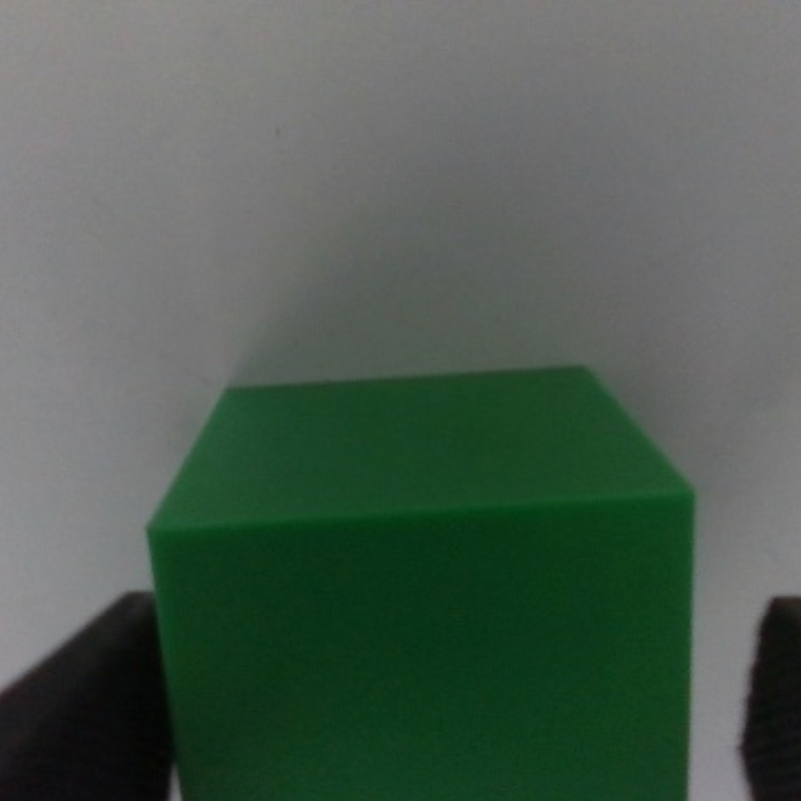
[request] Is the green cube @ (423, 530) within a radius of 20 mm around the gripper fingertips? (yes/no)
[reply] no
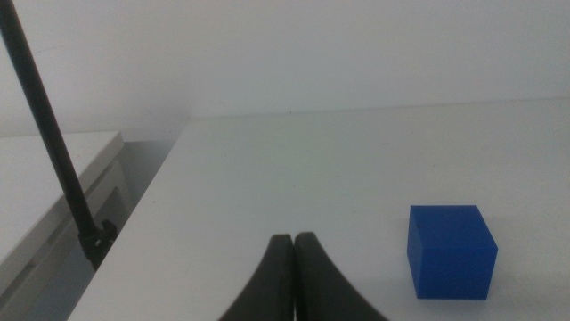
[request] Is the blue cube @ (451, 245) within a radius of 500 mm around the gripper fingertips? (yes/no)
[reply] yes
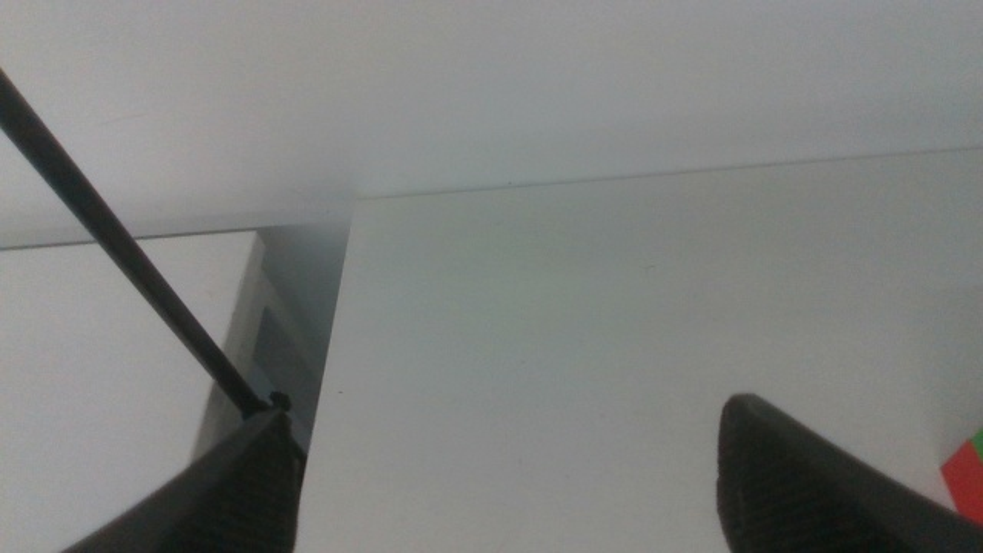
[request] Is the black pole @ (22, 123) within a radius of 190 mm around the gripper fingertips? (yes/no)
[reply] no
